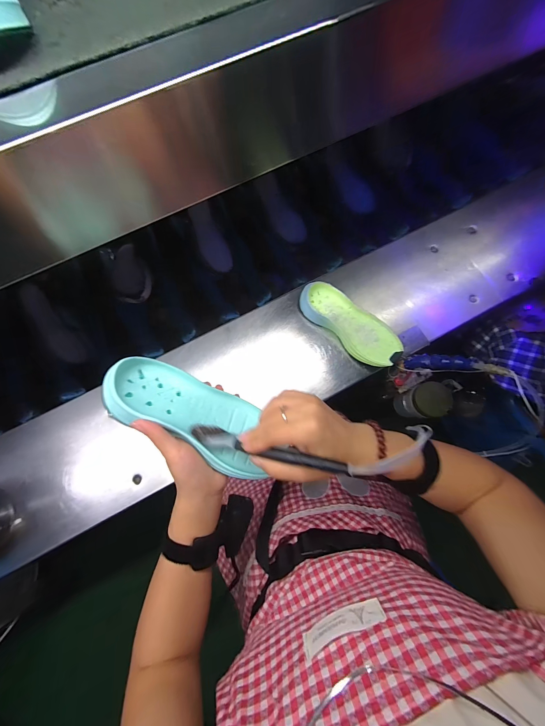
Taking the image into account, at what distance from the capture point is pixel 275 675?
0.209 metres

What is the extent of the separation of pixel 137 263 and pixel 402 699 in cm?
70.8

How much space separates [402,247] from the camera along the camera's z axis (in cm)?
63.9

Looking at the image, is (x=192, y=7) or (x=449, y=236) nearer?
(x=192, y=7)

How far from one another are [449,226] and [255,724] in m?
0.845

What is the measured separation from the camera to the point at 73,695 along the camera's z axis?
1201 mm

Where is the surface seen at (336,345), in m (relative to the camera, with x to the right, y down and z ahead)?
(0.133, -0.035, 0.575)

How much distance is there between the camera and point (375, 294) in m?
0.617

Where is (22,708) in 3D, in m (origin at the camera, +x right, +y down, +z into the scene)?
(-1.020, 1.411, 1.130)

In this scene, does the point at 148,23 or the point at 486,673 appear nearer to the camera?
the point at 486,673

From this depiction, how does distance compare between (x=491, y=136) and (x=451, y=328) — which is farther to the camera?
(x=491, y=136)

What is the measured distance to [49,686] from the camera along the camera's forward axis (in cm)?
116.5

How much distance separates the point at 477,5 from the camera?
517 millimetres

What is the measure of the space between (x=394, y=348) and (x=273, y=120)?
20.23 inches

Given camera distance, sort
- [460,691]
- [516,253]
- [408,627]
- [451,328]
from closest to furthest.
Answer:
1. [460,691]
2. [408,627]
3. [451,328]
4. [516,253]

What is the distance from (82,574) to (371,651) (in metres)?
1.644

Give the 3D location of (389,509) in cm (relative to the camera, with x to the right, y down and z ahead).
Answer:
(17.3, 21.7, 40.9)

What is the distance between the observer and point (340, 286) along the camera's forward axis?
610 millimetres

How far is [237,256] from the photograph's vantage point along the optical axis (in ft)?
2.205

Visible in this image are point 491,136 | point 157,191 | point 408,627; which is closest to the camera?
point 408,627

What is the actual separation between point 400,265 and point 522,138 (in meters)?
0.688

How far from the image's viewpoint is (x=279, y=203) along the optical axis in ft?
2.147

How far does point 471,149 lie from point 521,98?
0.258 m
